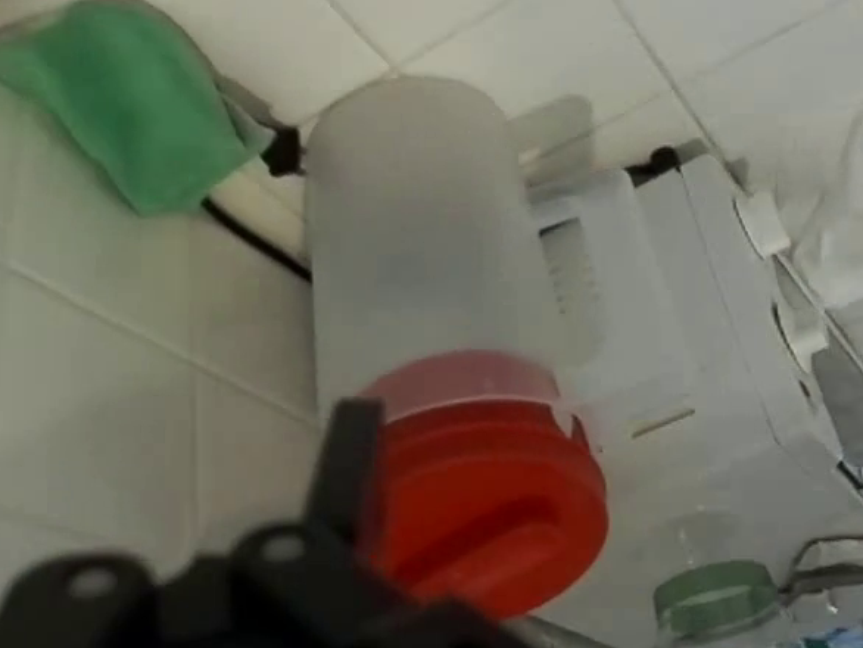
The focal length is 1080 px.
Prompt: Give me the longest visible dimension of the green cloth at (100, 61).
Response: 10.6 cm end to end.

Prompt: Would the green cloth at (100, 61) make it through a 17 cm-wide passage?
Response: yes

